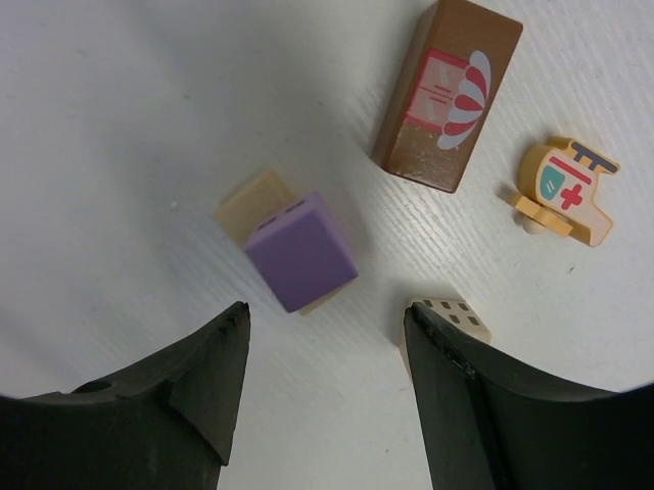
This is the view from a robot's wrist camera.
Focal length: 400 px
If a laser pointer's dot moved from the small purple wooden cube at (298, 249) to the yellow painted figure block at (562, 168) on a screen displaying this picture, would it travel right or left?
right
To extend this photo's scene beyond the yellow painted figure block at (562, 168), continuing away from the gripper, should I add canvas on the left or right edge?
right
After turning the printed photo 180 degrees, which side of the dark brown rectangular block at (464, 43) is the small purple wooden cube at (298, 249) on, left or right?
right
